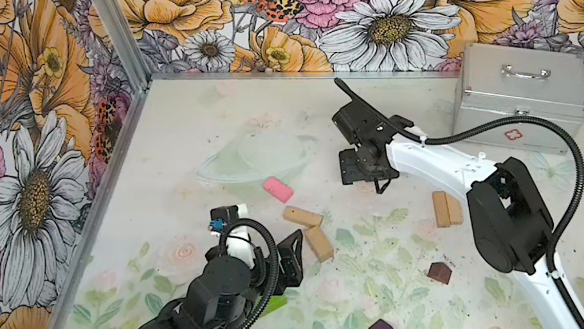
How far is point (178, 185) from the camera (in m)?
1.034
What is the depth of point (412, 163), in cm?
73.8
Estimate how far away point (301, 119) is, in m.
1.157
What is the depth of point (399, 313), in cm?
86.6
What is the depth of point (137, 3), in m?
1.112
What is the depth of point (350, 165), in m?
0.954
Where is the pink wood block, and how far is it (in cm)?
(282, 191), 101.4 cm
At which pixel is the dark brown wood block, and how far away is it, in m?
(438, 271), 0.898 m
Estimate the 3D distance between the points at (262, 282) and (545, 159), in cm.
68.8
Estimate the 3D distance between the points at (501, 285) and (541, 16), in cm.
62.7
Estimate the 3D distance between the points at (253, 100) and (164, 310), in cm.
68.5
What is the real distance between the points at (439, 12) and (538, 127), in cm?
57.2
